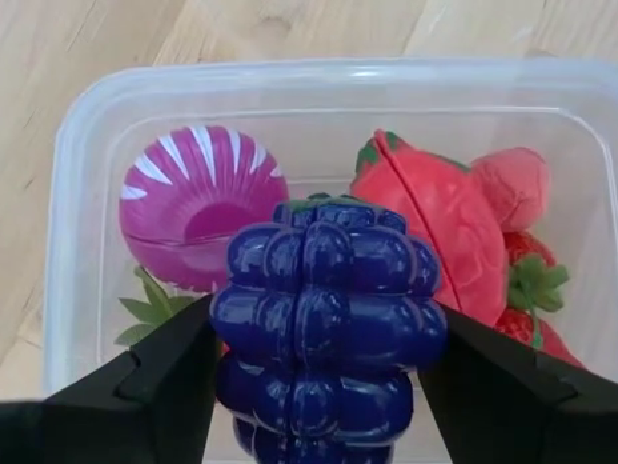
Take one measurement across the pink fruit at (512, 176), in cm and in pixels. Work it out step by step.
Actual size ≈ 2.6 cm
Edges: (498, 151), (537, 220)
Apparent size = √((537 − 498)² + (220 − 151)²) = 79 px
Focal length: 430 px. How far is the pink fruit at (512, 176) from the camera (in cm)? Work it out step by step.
Depth = focal length × actual size / apparent size = 430 × 2.6 / 79 = 14.2 cm
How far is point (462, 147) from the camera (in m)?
0.173
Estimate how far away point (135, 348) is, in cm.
7.6
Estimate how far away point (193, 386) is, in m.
0.077
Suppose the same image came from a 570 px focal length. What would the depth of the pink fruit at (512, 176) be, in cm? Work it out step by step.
Depth = focal length × actual size / apparent size = 570 × 2.6 / 79 = 18.8 cm
